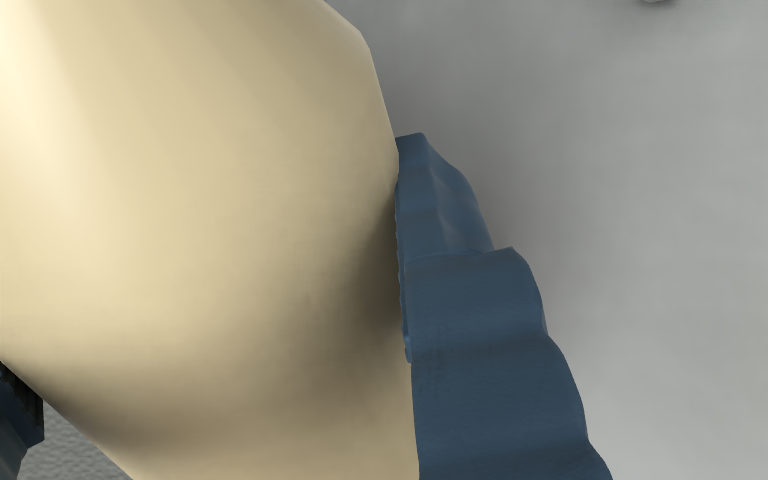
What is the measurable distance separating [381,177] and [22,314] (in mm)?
76

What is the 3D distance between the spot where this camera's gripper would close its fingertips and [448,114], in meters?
0.302

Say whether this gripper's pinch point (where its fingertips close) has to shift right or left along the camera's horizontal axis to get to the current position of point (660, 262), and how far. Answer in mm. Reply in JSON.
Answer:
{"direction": "right", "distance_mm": 133}

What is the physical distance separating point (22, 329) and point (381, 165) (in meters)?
0.079

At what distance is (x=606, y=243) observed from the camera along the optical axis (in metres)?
0.356

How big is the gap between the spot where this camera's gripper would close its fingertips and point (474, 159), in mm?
266

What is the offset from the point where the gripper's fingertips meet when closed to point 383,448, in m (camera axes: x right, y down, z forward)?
(-0.006, 0.070, -0.016)

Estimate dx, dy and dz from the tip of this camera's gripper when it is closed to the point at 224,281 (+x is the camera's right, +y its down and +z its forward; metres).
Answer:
(-0.035, 0.021, -0.071)

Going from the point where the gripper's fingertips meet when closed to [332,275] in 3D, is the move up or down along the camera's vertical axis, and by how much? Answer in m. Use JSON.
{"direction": "down", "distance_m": 0.021}

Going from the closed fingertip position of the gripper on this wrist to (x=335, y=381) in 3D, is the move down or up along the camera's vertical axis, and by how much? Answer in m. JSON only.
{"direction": "down", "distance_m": 0.046}

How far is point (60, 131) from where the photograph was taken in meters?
0.109

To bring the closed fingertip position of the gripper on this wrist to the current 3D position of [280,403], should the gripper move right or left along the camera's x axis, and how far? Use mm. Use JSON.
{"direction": "left", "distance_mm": 29}

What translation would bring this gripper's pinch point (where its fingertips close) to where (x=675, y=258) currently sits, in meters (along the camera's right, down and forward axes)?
(0.138, 0.022, 0.130)

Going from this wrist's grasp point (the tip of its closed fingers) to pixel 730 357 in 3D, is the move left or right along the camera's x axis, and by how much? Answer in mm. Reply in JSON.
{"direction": "right", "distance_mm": 149}

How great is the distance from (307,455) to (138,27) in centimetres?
10.5

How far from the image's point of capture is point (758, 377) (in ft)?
0.929

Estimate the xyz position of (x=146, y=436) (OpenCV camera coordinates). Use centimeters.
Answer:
(-5.3, 4.4, 14.7)

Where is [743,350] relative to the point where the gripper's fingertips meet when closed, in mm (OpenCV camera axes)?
(153, 62, 97)

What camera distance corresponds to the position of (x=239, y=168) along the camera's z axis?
0.117m

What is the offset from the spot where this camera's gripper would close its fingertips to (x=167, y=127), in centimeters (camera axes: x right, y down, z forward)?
(-4.3, -0.6, -8.1)
